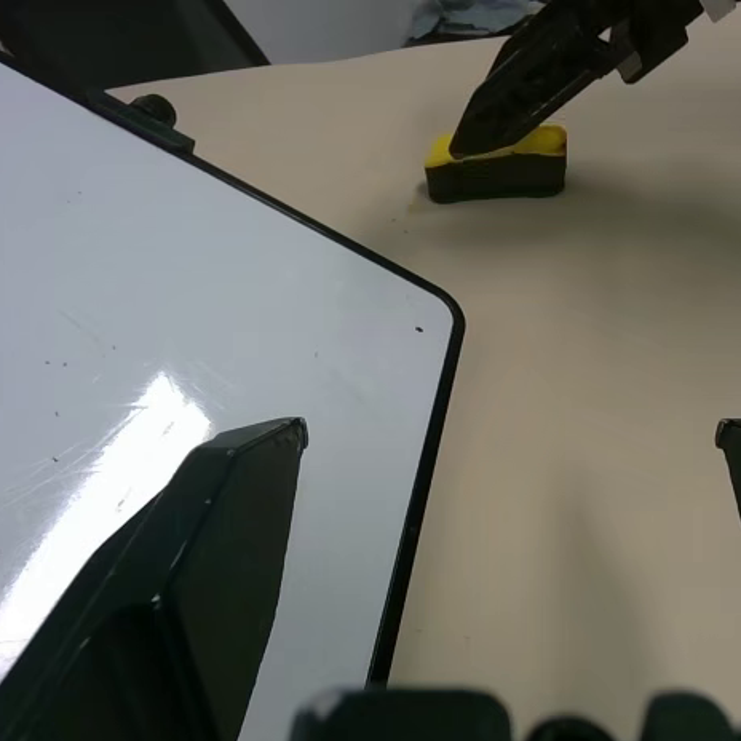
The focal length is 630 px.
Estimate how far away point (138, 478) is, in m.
0.133
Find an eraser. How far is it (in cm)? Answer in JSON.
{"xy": [497, 163], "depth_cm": 29.7}
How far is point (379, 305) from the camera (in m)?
0.205
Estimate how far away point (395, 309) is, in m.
0.208
